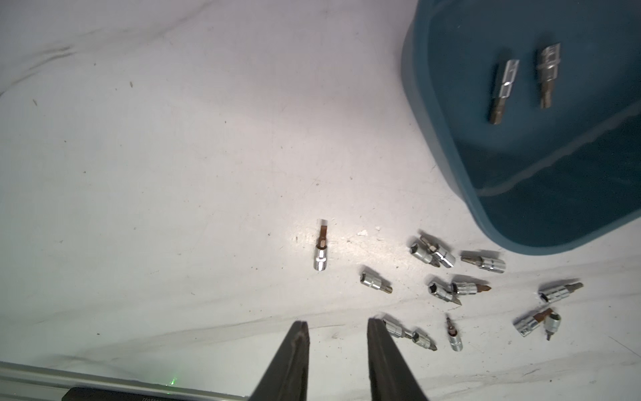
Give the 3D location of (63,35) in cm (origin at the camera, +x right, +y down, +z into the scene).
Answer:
(-17.1, -10.0, 14.7)

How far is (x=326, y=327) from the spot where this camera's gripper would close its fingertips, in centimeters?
16.2

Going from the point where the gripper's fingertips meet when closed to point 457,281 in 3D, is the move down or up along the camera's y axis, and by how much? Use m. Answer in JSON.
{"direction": "down", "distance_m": 0.025}

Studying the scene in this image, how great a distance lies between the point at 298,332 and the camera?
0.083 m

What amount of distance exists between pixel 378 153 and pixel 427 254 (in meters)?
0.099

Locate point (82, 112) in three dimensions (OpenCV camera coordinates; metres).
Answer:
(-0.176, -0.059, 0.163)

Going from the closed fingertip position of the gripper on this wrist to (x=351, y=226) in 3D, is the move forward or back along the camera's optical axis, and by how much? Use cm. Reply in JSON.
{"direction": "forward", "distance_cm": 10.2}

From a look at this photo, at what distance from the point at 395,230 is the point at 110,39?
24.6cm

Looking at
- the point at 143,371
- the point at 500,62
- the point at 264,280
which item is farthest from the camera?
the point at 143,371

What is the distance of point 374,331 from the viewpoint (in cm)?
8.4

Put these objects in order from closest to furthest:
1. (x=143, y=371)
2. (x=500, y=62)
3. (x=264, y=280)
(x=500, y=62)
(x=264, y=280)
(x=143, y=371)

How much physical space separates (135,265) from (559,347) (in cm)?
45.6

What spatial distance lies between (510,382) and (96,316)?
1.549 ft

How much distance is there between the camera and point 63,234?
0.195 meters

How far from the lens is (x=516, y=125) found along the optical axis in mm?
165

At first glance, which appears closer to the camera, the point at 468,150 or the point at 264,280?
the point at 468,150

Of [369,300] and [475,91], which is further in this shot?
[369,300]

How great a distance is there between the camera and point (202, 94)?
0.160 metres

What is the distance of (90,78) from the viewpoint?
0.155 meters

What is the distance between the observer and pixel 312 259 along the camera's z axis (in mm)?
208

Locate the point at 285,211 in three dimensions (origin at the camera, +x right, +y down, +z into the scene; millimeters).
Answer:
(-33, 9, 192)

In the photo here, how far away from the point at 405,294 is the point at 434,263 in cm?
4.4

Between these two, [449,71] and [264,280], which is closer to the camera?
[449,71]

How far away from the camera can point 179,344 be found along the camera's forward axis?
24.2 centimetres

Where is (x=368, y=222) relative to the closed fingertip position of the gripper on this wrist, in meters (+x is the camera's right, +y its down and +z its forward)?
(0.038, -0.031, 0.101)

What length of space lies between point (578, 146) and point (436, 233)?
11.4 cm

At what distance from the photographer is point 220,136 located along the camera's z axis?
17.0 centimetres
